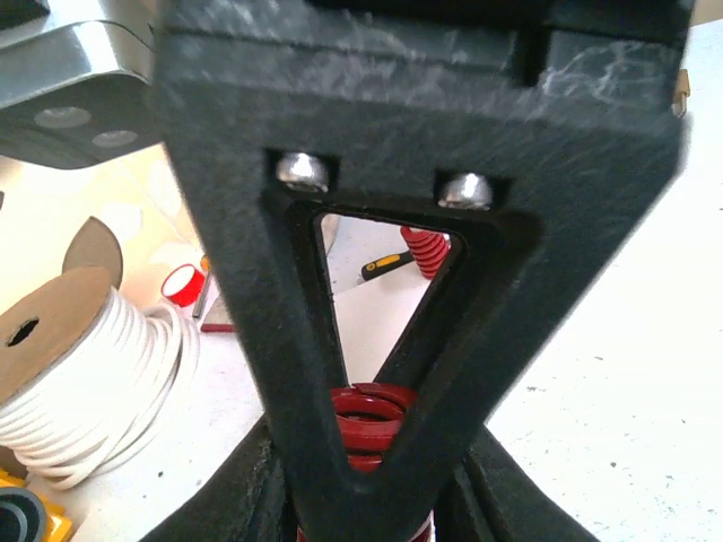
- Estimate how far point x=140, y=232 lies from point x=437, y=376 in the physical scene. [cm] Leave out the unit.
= 61.6
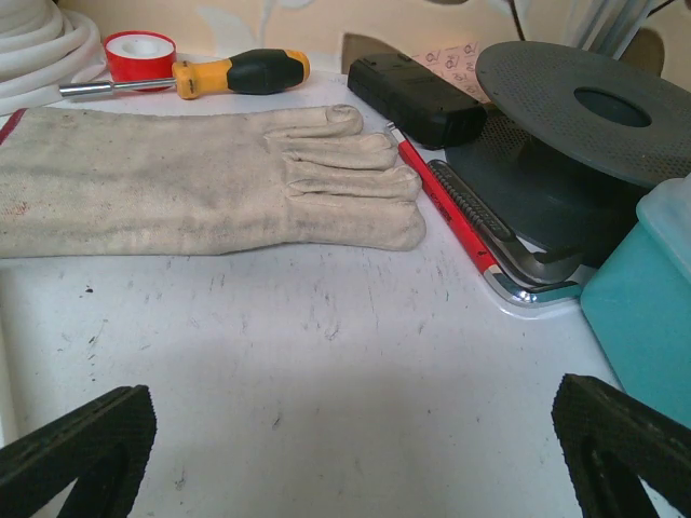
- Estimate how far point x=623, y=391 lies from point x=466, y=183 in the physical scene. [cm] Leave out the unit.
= 15.5
